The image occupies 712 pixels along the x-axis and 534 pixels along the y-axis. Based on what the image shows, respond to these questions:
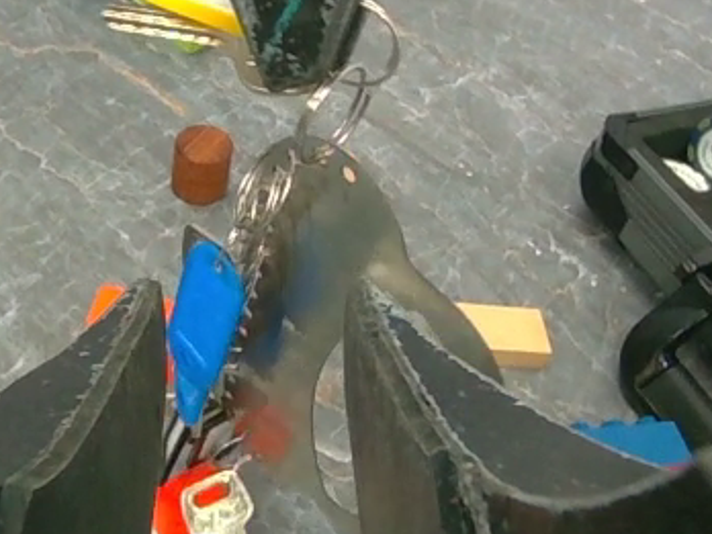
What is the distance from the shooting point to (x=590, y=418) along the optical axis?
1.349 ft

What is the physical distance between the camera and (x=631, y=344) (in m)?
0.42

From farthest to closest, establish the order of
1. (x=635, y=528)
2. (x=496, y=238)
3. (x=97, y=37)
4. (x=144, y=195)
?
(x=97, y=37) → (x=496, y=238) → (x=144, y=195) → (x=635, y=528)

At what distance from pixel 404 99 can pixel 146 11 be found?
16.8cm

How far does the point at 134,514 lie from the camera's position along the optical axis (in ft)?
0.35

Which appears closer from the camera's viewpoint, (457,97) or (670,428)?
(670,428)

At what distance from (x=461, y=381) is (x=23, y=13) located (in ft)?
1.60

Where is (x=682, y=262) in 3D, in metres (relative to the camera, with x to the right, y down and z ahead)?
(0.150, -0.003, 0.428)

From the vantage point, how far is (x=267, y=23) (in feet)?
0.53

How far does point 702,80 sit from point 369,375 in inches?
22.45

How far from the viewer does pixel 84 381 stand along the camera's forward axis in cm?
9.6

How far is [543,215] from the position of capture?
492 millimetres

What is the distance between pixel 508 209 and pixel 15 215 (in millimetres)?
257

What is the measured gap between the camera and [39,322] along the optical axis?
1.230 feet

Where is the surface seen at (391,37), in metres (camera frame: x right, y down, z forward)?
(0.022, -0.145, 0.553)

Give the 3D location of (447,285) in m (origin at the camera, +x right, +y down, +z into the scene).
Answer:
(0.043, 0.008, 0.443)

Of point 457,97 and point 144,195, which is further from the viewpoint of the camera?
point 457,97

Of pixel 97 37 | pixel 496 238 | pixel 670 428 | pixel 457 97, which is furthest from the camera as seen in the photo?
pixel 457 97

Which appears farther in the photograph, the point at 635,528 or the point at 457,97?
the point at 457,97

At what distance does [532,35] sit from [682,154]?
0.535 feet

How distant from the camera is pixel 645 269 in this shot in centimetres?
45.3

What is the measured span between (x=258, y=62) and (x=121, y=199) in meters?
0.28

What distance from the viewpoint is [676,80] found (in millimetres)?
608
